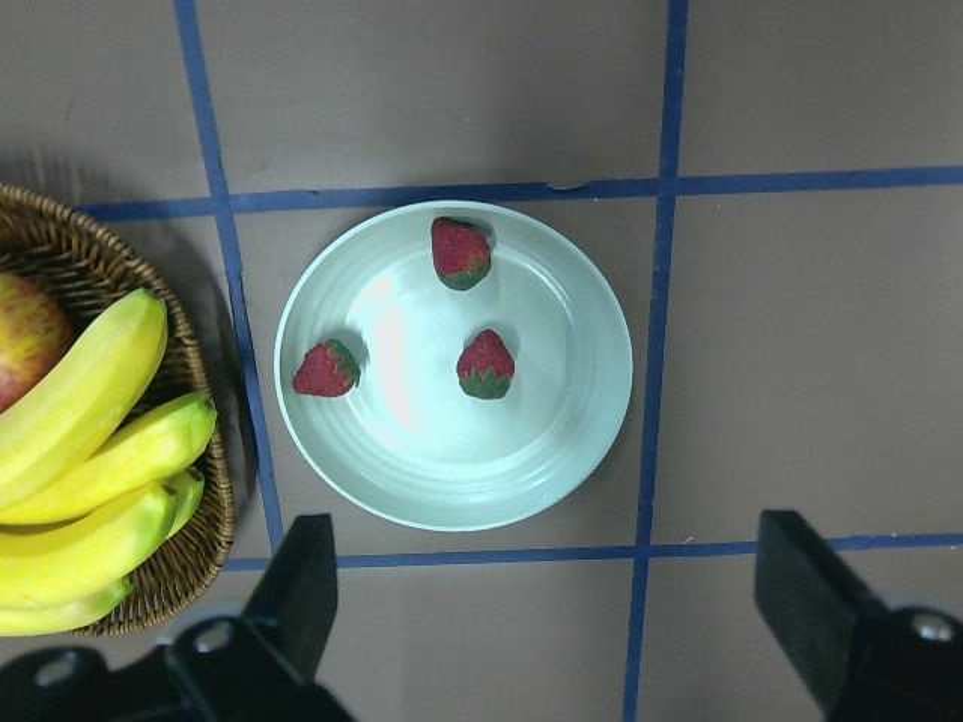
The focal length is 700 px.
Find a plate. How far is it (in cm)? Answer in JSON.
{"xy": [426, 455], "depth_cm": 42.4}
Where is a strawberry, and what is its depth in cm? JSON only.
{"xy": [486, 367], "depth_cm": 37.5}
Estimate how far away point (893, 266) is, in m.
0.39
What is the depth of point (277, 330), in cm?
40.1
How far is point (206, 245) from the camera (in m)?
0.38
